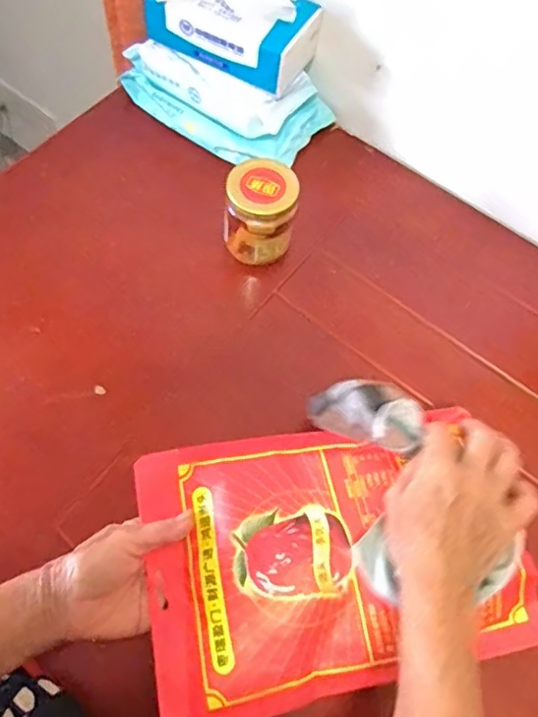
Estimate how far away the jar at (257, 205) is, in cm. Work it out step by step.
Edges: (261, 158), (261, 266)
Physical size ≈ 10.3 cm
Size in the image = 266 − 158 = 108 px
Focal length ≈ 570 px
Distance from the camera = focal length × physical size ÷ size in the image = 570 × 10.3 ÷ 108 = 54.4 cm
